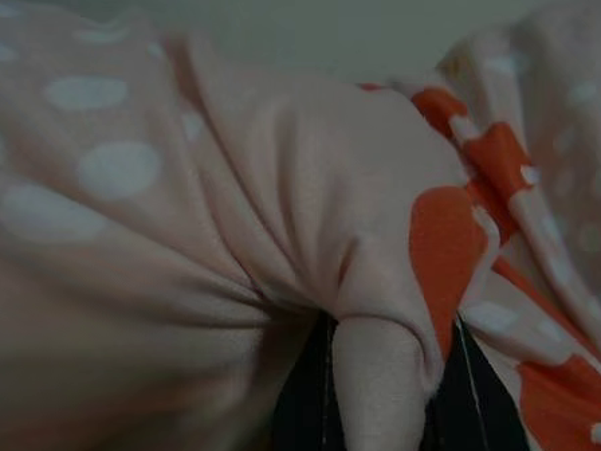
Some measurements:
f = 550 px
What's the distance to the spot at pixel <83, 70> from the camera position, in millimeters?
About 110 millimeters
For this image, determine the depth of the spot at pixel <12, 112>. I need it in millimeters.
About 99 millimeters
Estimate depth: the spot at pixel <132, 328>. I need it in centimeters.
About 9.3 centimeters
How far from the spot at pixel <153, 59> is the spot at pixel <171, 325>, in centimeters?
About 5.8 centimeters
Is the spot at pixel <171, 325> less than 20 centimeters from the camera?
Yes
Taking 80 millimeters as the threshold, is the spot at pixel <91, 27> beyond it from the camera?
Yes
